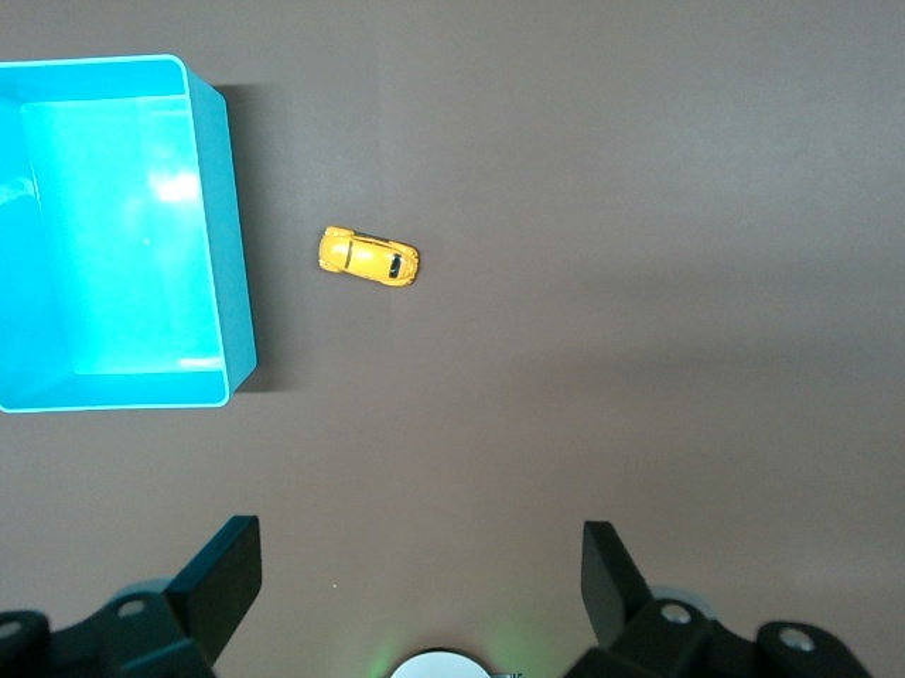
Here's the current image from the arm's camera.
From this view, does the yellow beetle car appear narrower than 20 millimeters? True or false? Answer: false
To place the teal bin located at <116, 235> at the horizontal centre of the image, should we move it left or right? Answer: right
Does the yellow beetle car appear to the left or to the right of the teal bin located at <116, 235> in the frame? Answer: right
